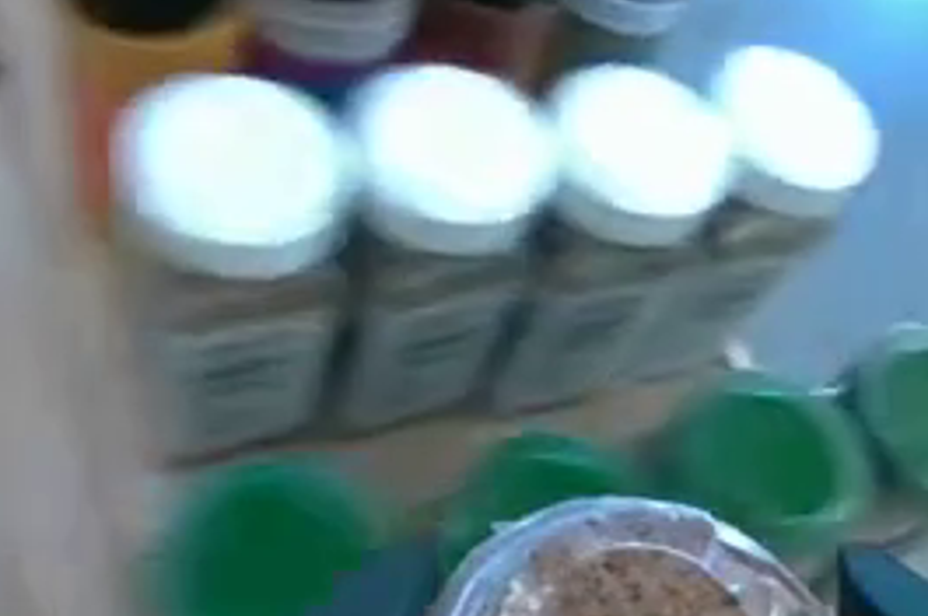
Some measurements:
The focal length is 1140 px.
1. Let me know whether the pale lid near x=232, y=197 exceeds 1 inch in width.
yes
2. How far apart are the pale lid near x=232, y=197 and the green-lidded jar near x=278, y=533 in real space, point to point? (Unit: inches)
3 inches
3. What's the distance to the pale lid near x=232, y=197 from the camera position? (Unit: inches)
9 inches
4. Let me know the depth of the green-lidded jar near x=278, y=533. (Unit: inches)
8 inches
